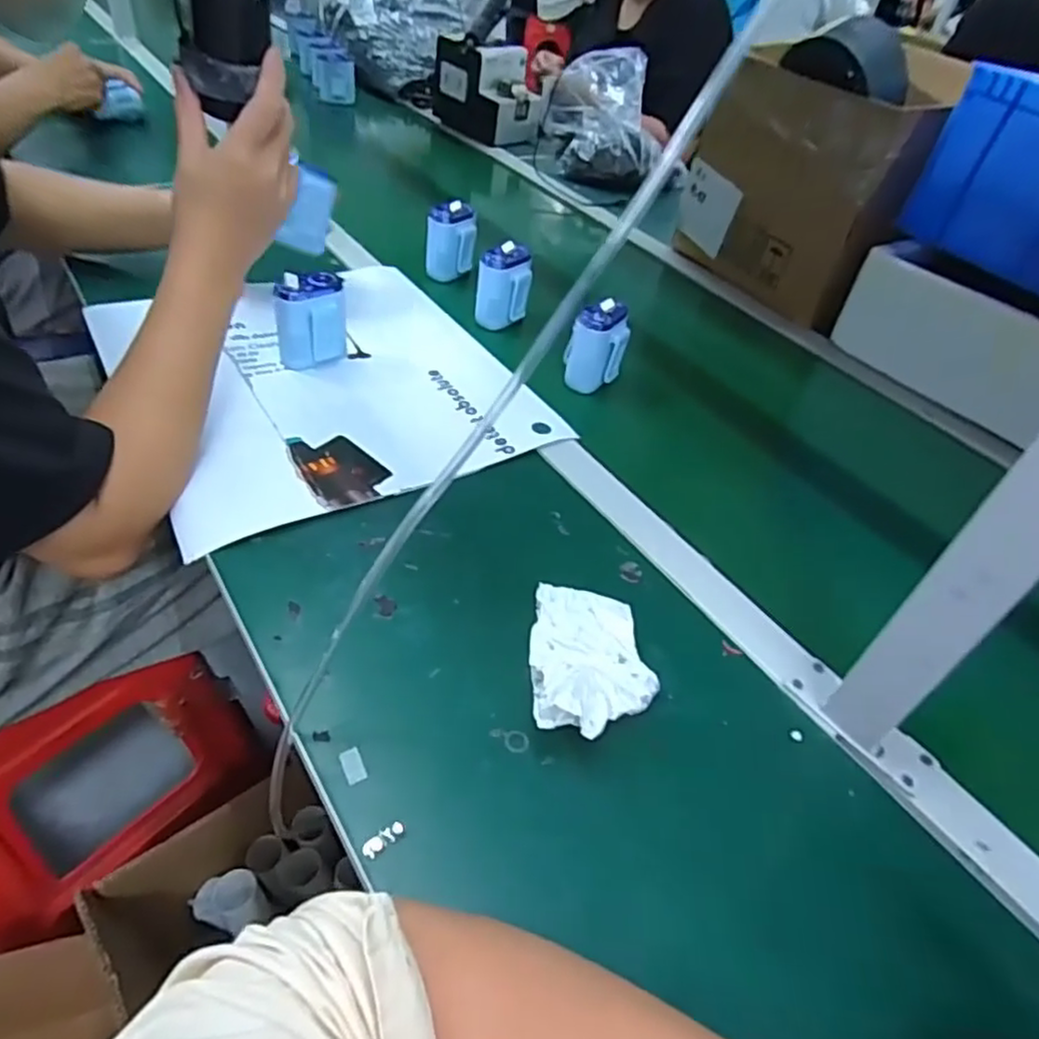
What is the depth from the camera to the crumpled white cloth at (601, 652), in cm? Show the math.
Edge pixels: (591, 592), (591, 740)
Actual size across the view ≈ 9.9 cm
Size in the image = 740 - 592 = 148 px
Focal length ≈ 680 px
Distance from the camera = focal length * actual size / size in the image = 680 * 9.9 / 148 = 45.5 cm
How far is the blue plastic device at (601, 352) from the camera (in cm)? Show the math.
Edge pixels: (611, 297), (582, 395)
Actual size across the view ≈ 10.6 cm
Size in the image = sqrt((611 - 582)^2 + (395 - 297)^2) = 102 px
Distance from the camera = focal length * actual size / size in the image = 680 * 10.6 / 102 = 70.7 cm
